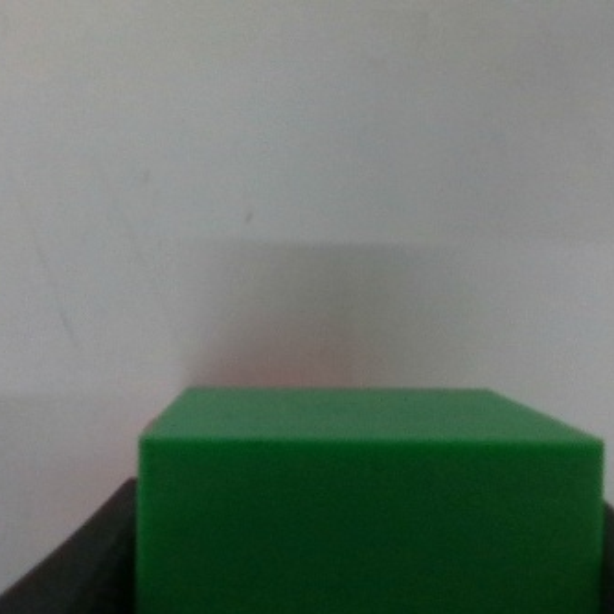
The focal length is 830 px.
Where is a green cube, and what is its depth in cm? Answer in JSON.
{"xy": [370, 517], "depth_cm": 10.0}
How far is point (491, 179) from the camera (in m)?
0.23
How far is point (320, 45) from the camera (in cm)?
22.2
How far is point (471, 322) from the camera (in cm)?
22.5
